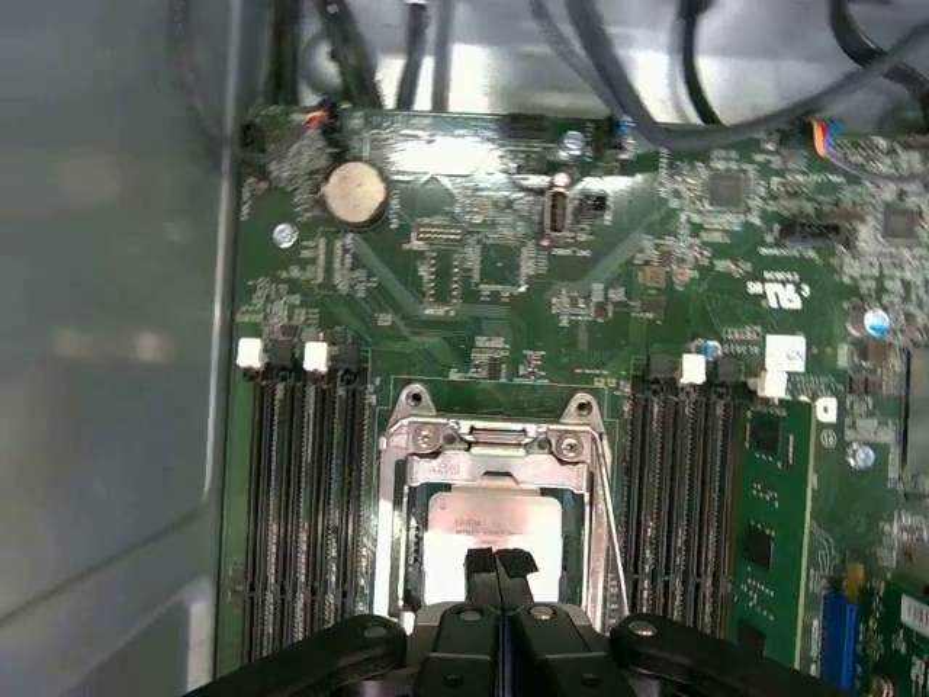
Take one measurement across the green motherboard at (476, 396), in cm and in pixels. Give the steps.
Physical size ≈ 22.6 cm
Opposite edges: (231, 389), (911, 411)
Size in the image = sqrt((911 - 231)^2 + (411 - 389)^2) = 680 px
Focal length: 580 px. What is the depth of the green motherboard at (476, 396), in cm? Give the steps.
Distance = focal length * physical size / size in the image = 580 * 22.6 / 680 = 19.3 cm
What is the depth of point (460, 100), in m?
0.21
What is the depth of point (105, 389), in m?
0.13
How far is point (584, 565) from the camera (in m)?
0.19
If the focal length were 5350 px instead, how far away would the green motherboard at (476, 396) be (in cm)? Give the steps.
Distance = focal length * physical size / size in the image = 5350 * 22.6 / 680 = 177.8 cm
